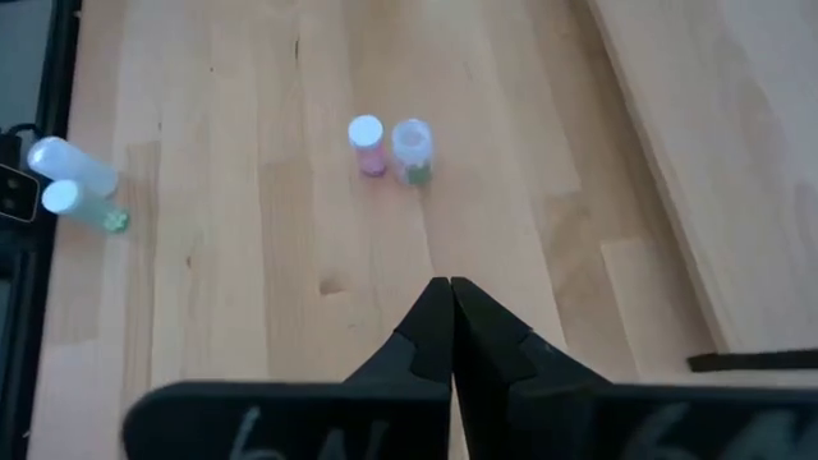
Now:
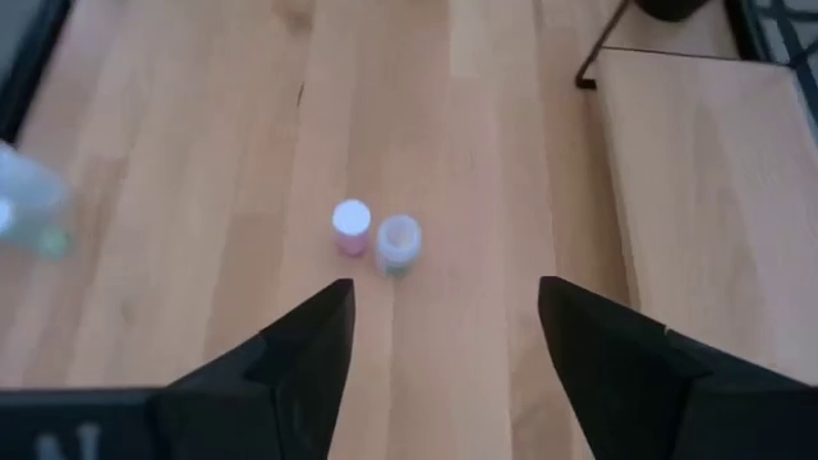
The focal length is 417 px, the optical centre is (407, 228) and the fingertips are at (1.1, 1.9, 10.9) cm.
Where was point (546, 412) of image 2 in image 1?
[583, 275]
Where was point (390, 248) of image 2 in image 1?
[405, 149]
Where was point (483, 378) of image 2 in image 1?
[520, 259]
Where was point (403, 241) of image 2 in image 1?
[416, 139]
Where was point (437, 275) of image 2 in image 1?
[456, 176]
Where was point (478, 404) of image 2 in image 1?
[520, 282]
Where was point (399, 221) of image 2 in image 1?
[409, 124]
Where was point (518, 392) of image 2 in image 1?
[555, 266]
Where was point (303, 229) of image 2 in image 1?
[326, 164]
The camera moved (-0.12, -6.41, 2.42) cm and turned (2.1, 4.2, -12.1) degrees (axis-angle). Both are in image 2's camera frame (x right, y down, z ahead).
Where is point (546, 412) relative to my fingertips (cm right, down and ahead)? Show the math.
Same point in image 1: (583, 275)
Lens distortion: small
Without the rotation = (583, 275) rotated by (-2.1, -4.2, 12.1) degrees = (534, 321)
Shift in y = 321 − 412 = -91 px
Pixels from centre = 321 − 228 = 93 px
Depth = (focal length × move down − pixels from centre × move ahead) / shift = (417 × (-6.41) − 93 × 2.42) / (-91) = (-2672.97 − 225.06) / (-91) = -2898.03 / (-91) = 31.8 cm
Right of the camera = (x − centre x) × depth / focal length = (546 − 407) × 31.8 / 417 = 10.6 cm
Down from the camera = (y − centre y) × depth / focal length = (412 − 228) × 31.8 / 417 = 14.0 cm
From the fingertips = (right, down, depth) − fingertips = (10.6, 14.0, 31.8) − (1.1, 1.9, 10.9) = (9.5, 12.1, 20.9) cm
Between the fingers? no
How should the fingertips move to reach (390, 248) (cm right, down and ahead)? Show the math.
Same point in image 1: (405, 149)
Lens distortion: small
Without the rotation = (405, 149) rotated by (-2.1, -4.2, 12.1) degrees = (390, 163)
Shift in y = 163 − 248 = -85 px
Pixels from centre = 163 − 228 = -65 px
Depth = (focal length × move down − pixels from centre × move ahead) / shift = (417 × (-6.41) − (-65) × 2.42) / (-85) = (-2672.97 − (-157.3)) / (-85) = -2515.67 / (-85) = 29.6 cm
Right of the camera = (x − centre x) × depth / focal length = (390 − 407) × 29.6 / 417 = -1.2 cm
Down from the camera = (y − centre y) × depth / focal length = (248 − 228) × 29.6 / 417 = 1.4 cm
From the fingertips = (right, down, depth) − fingertips = (-1.2, 1.4, 29.6) − (1.1, 1.9, 10.9) = (-2.3, -0.5, 18.7) cm
Between the fingers? no
